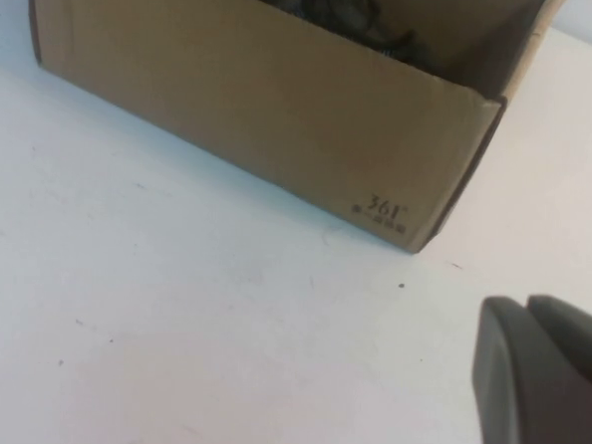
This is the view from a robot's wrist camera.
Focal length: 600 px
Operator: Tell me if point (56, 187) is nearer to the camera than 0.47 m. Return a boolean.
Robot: True
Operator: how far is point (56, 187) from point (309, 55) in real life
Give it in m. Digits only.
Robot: 0.17
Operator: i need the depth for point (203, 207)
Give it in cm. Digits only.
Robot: 39
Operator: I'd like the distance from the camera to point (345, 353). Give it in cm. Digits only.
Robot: 33
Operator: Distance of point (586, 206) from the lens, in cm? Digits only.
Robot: 47
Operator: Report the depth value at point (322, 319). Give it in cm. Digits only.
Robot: 34
